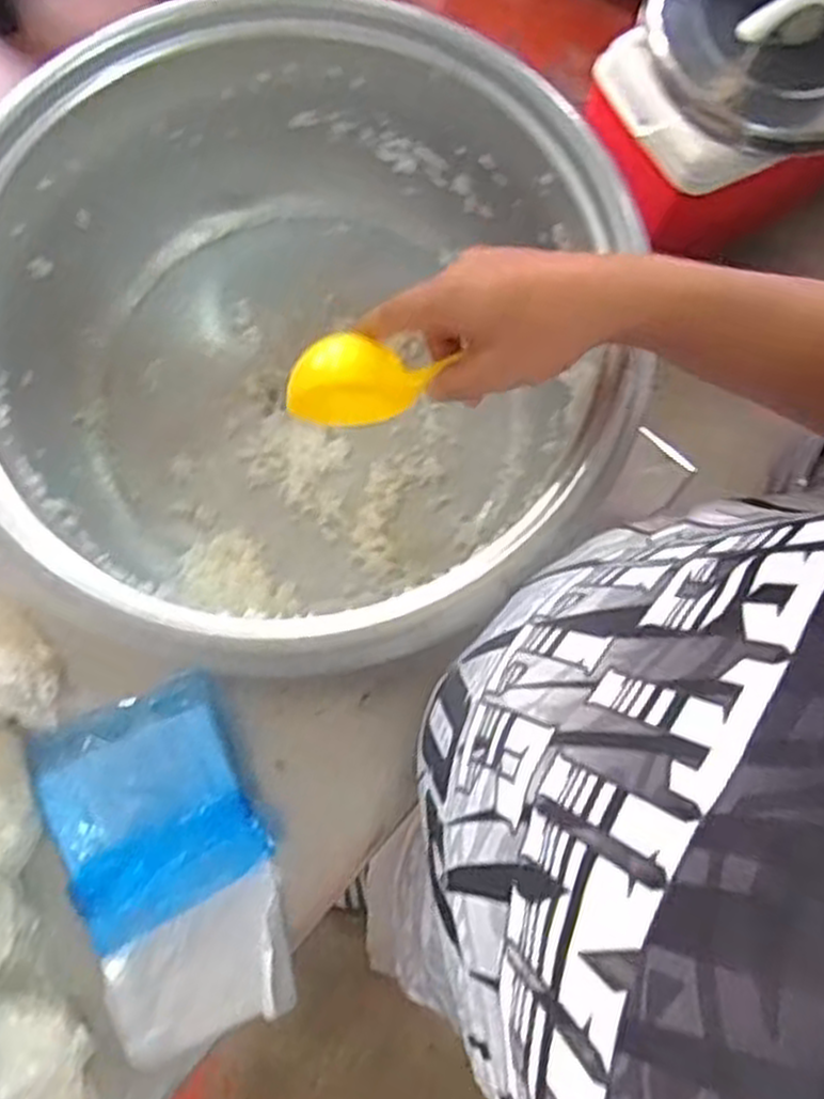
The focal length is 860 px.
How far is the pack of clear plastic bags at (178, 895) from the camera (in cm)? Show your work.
Opposite edges: (105, 706), (219, 1039)
Physical size ≈ 23.7 cm
Size in the image = √((219 - 105)² + (1039 - 706)²) = 352 px
Distance from the camera = focal length · physical size / size in the image = 860 · 23.7 / 352 = 57.9 cm
